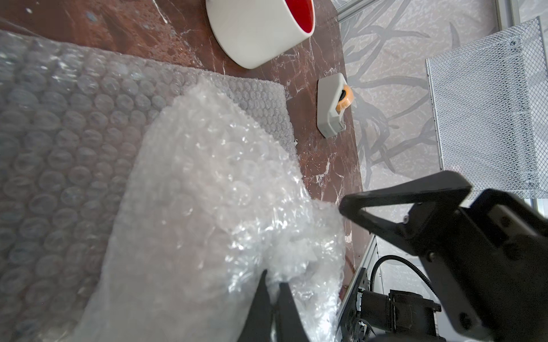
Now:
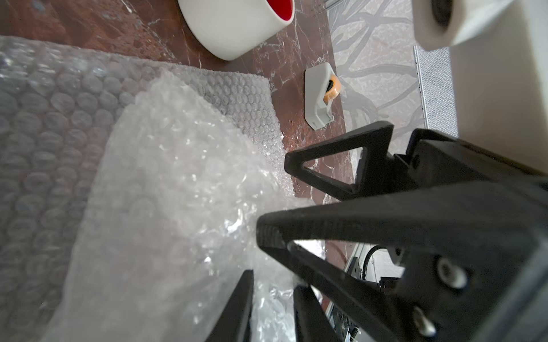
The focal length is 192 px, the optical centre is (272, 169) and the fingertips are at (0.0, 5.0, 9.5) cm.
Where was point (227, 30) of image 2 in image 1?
[252, 41]
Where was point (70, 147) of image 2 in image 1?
[108, 144]
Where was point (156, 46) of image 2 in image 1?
[187, 54]
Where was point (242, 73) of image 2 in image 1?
[261, 80]
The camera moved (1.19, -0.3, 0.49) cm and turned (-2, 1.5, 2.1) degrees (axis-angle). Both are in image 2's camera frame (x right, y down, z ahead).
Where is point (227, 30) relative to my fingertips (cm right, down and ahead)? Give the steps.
In image 1: (252, 41)
Lens distortion: small
With the camera's turn undone = (252, 41) rotated by (2, -1.5, -2.1) degrees = (241, 32)
Parallax in x = 241 - 227 = 14 px
Pixels from centre = 241 - 272 = -31 px
Depth = (focal length · move right - pixels from centre · move ahead) / parallax = (192 · 1.19 - (-31) · 0.49) / 14 = (228.48 - (-15.19)) / 14 = 243.67 / 14 = 17.4 cm
Right of the camera ≈ -4.0 cm
Down from the camera ≈ -11.8 cm
From the fingertips = (right, down, depth) - fingertips = (-4.0, -11.8, 17.4) - (0.0, 5.0, 9.5) = (-4.0, -16.8, 7.9) cm
Is that point where the fingertips would close? no
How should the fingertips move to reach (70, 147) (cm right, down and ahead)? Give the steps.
In image 1: (108, 144)
Lens distortion: small
With the camera's turn undone = (108, 144) rotated by (2, -1.5, -2.1) degrees = (97, 143)
Parallax in x = 97 - 70 = 27 px
Pixels from centre = 97 - 272 = -175 px
Depth = (focal length · move right - pixels from centre · move ahead) / parallax = (192 · 1.19 - (-175) · 0.49) / 27 = (228.48 - (-85.75)) / 27 = 314.23 / 27 = 11.6 cm
Right of the camera = (x - centre x) · depth / focal length = (70 - 272) · 11.6 / 192 = -12.2 cm
Down from the camera = (y - centre y) · depth / focal length = (147 - 169) · 11.6 / 192 = -1.3 cm
From the fingertips = (right, down, depth) - fingertips = (-12.2, -1.3, 11.6) - (0.0, 5.0, 9.5) = (-12.2, -6.3, 2.1) cm
Is that point where the fingertips would close? no
